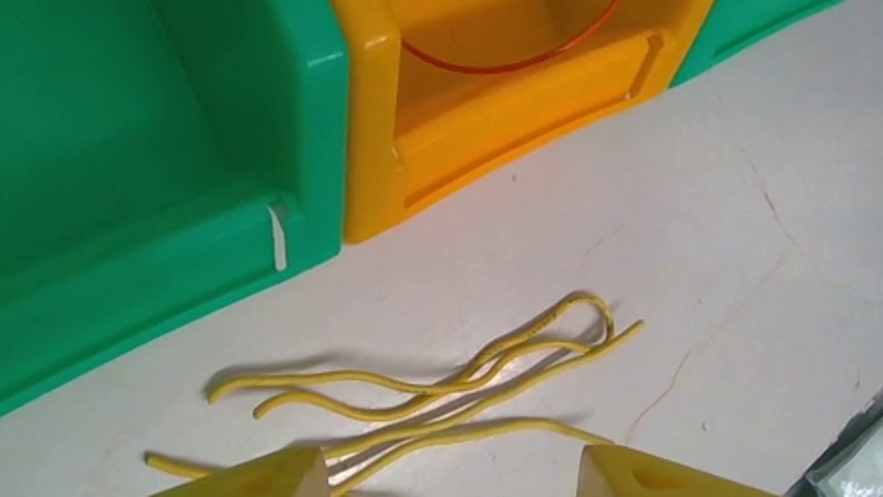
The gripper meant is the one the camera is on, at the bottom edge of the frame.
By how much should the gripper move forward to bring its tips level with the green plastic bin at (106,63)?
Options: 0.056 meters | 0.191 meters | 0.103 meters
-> 0.103 meters
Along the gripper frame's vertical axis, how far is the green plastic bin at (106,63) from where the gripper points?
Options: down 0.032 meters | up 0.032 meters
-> up 0.032 meters
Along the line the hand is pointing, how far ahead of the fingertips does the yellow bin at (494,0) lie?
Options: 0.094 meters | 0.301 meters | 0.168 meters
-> 0.168 meters
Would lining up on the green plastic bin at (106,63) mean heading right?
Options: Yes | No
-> No
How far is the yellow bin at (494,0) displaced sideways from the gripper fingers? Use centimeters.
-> right 1.5 centimeters
